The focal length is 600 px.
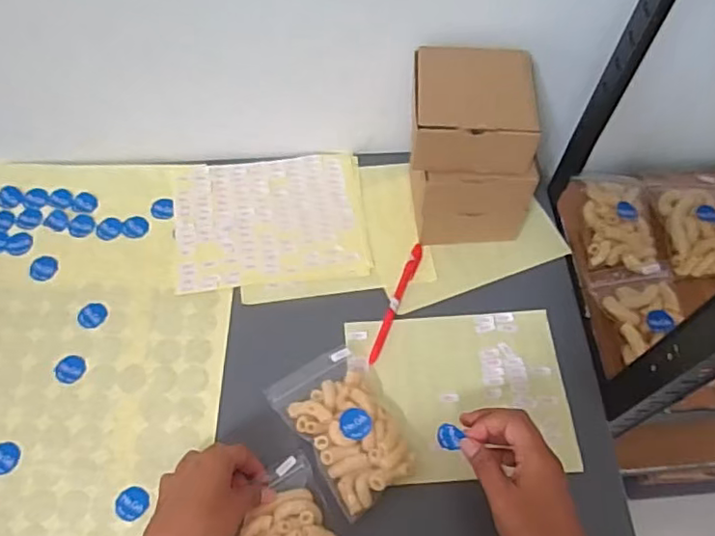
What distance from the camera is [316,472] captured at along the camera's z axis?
0.527 metres

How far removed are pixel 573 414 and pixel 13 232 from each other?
1.979 ft

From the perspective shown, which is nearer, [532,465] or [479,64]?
[532,465]

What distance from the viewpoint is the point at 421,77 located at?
0.580 meters

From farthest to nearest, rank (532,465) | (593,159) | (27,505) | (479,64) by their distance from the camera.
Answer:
(593,159), (479,64), (27,505), (532,465)

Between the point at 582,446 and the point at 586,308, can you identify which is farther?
the point at 586,308

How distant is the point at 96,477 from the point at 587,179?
0.607 m

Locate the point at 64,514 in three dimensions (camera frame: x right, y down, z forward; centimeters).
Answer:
(-25.4, 21.4, 50.7)

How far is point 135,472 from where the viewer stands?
52.8 centimetres

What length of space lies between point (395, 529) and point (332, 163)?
401 mm

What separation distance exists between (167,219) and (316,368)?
24.4 cm

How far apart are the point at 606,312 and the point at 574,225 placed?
117 mm

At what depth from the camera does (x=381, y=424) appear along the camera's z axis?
530 millimetres

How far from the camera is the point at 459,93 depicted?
592 millimetres

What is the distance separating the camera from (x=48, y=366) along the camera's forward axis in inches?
22.55

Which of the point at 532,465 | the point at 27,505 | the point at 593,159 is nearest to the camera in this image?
the point at 532,465

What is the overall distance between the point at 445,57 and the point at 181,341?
37.5 centimetres

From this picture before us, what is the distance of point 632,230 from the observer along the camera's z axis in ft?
2.163

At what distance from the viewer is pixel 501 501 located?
43.7cm

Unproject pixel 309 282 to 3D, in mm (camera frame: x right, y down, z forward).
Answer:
(-51, 16, 632)

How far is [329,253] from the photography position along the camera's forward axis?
25.37 inches

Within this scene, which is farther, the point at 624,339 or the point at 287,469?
the point at 624,339

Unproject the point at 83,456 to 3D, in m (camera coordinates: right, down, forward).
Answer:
(-0.247, 0.170, 0.529)
